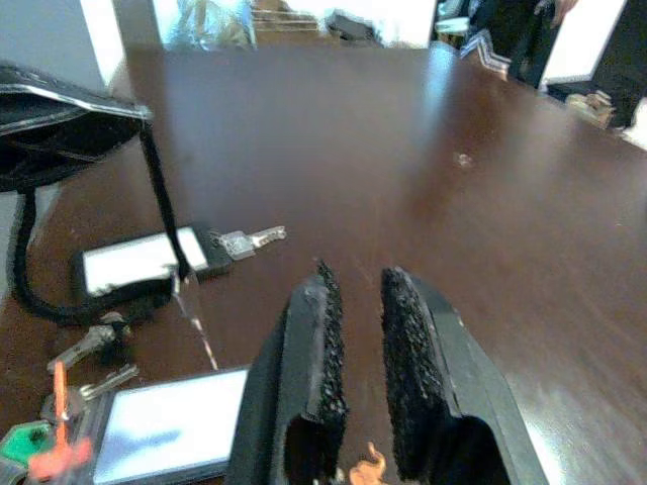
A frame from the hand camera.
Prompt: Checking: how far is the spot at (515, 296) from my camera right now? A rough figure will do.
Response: 11 inches from the camera.

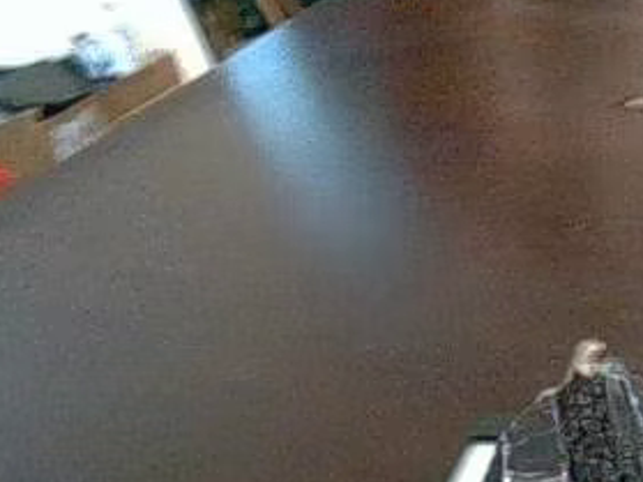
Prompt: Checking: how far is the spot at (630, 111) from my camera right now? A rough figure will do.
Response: 23 inches from the camera.

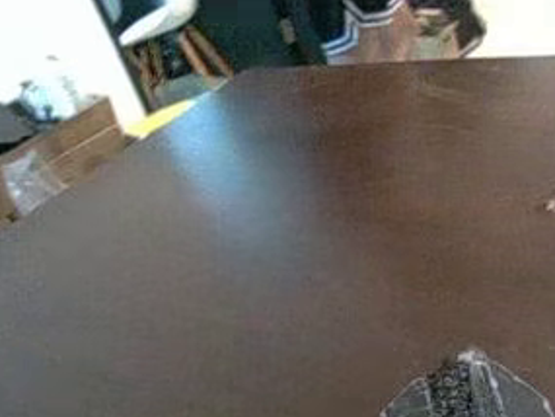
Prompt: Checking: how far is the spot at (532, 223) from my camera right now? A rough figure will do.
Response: 20 inches from the camera.

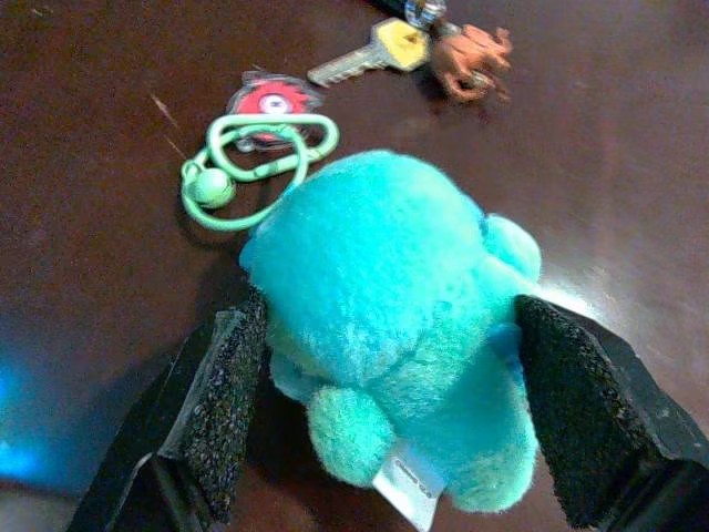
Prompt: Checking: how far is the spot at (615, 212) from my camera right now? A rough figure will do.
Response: 7 inches from the camera.

